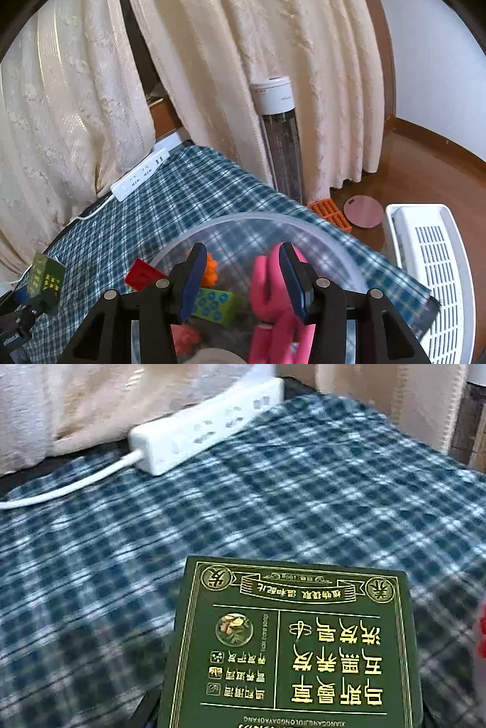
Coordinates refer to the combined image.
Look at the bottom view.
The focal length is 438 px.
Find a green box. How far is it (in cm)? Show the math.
Location: (294, 680)
Opposite edges: (166, 672), (419, 692)
Span in pixels = √((419 - 166)² + (692 - 672)²) = 254 px
Physical span ≈ 6.4 cm
Depth = focal length × physical span / span in pixels = 438 × 6.4 / 254 = 11.0 cm
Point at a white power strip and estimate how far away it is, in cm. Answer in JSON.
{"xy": [207, 425], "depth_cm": 40.7}
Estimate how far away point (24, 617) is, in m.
0.267
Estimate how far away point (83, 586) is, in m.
0.289
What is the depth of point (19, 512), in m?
0.355
